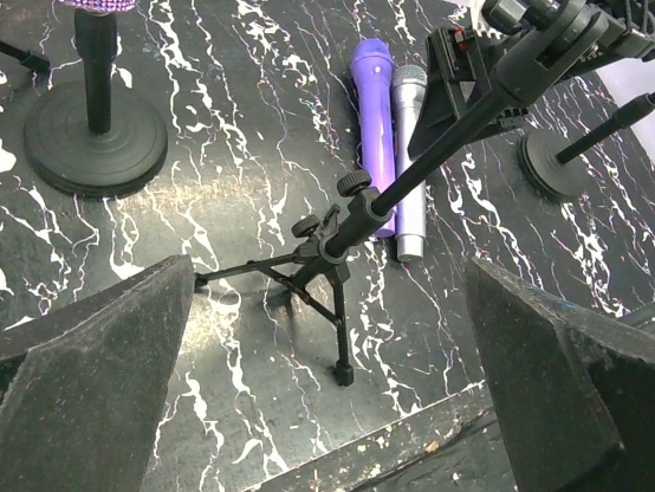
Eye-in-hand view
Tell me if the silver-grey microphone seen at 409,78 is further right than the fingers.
yes
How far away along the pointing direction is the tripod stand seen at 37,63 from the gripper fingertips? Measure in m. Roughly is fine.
0.27 m
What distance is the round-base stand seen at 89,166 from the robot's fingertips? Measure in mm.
296 mm
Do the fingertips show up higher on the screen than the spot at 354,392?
yes
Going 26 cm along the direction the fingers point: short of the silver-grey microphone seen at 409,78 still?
yes
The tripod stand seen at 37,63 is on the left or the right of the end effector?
left
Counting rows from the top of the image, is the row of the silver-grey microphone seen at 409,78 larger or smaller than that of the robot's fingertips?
smaller
